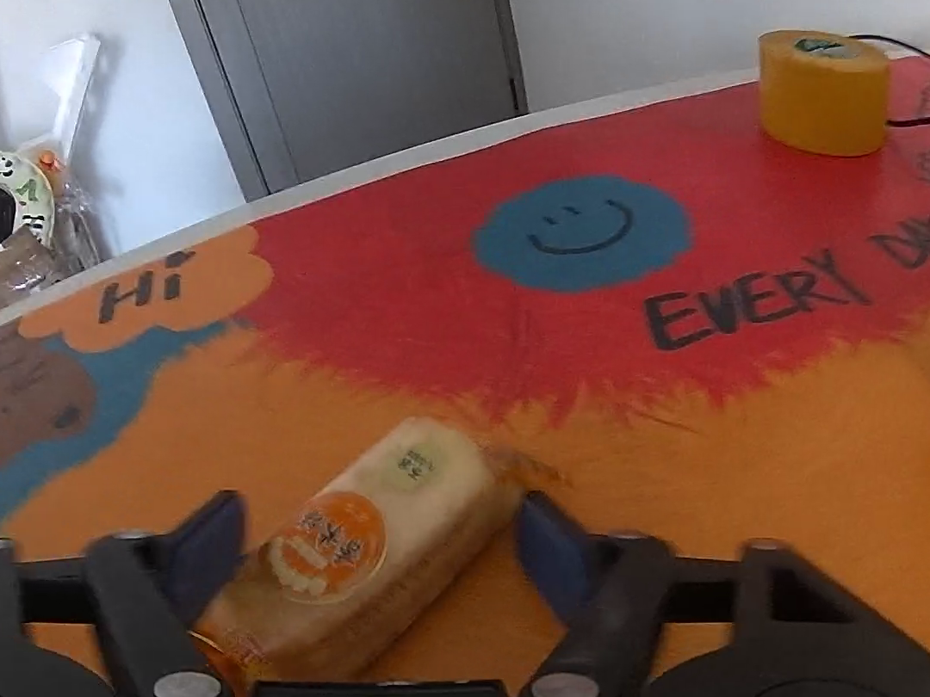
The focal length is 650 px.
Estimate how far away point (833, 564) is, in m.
0.126
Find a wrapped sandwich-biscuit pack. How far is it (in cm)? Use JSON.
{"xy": [369, 558], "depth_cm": 14.1}
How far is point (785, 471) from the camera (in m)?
0.151
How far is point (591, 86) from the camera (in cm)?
133.3
